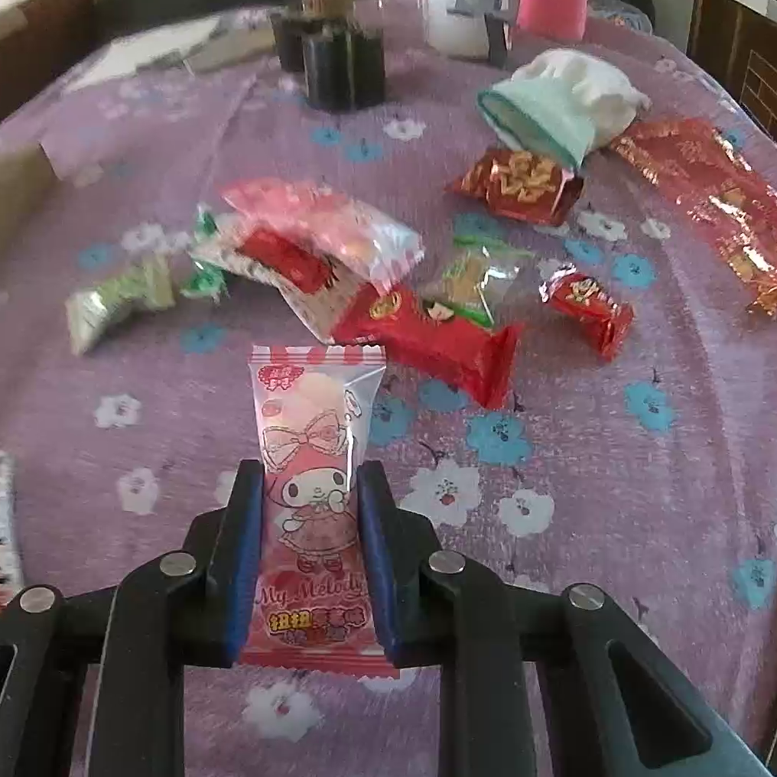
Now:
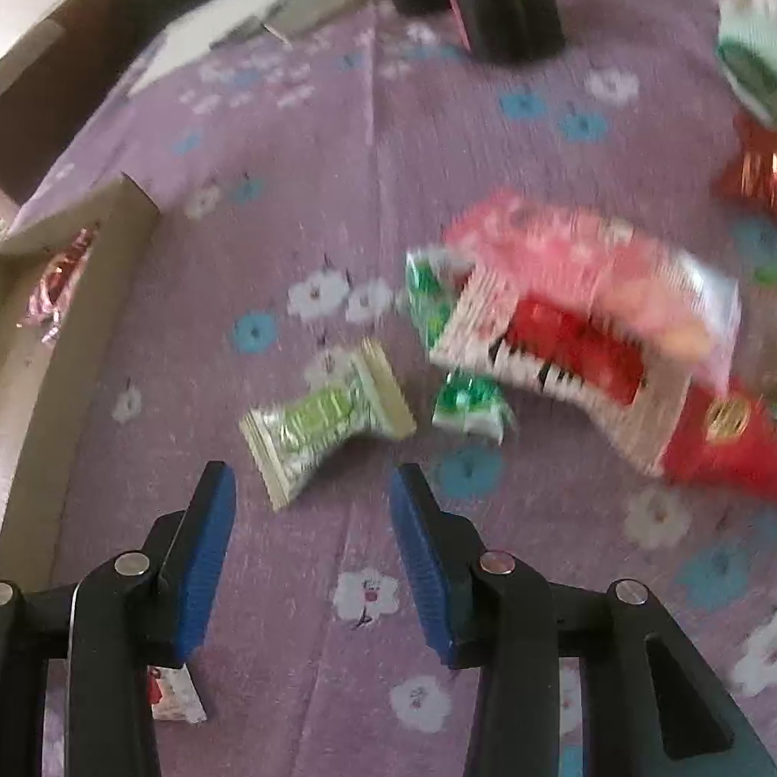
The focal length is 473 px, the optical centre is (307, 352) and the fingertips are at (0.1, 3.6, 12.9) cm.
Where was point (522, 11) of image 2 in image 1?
[352, 73]
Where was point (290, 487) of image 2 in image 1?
[87, 338]
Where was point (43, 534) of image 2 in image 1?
out of view
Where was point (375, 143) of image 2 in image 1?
[216, 150]
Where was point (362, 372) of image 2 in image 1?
[149, 269]
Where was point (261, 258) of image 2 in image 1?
[114, 214]
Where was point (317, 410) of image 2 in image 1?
[114, 286]
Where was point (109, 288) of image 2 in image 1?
[4, 224]
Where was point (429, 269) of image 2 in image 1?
[211, 217]
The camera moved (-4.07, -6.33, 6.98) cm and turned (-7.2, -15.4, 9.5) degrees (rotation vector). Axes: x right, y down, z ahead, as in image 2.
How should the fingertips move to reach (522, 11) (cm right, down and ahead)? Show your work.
Match in image 1: (352, 73)
Lens distortion: too large to triangulate
Depth by eye ≈ 16.5 cm
Right of the camera ≈ 10.4 cm
Down from the camera ≈ -16.4 cm
Offset = (right, down, depth) - fingertips = (10.4, -16.4, 16.5) - (0.1, 3.6, 12.9) = (10.3, -20.0, 3.6) cm
If I closed now, would that point be between the fingertips? no
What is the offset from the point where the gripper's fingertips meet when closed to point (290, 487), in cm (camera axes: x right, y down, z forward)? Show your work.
Match in image 1: (87, 338)
Lens distortion: large, but it mostly cancels out here
Without the rotation = (87, 338) rotated by (7.2, 15.4, -9.5) degrees = (222, 305)
Shift in y = 305 - 487 = -182 px
Pixels from centre = 305 - 352 = -47 px
Depth = (focal length × move down - pixels from centre × move ahead) / shift = (473 × (-6.33) - (-47) × 6.98) / (-182) = (-2994.09 - (-328.06)) / (-182) = -2666.03 / (-182) = 14.6 cm
Right of the camera = (x - centre x) × depth / focal length = (290 - 307) × 14.6 / 473 = -0.5 cm
Down from the camera = (y - centre y) × depth / focal length = (487 - 352) × 14.6 / 473 = 4.2 cm
Offset = (right, down, depth) - fingertips = (-0.5, 4.2, 14.6) - (0.1, 3.6, 12.9) = (-0.6, 0.6, 1.7) cm
If I closed now, would that point be between the fingertips? maybe
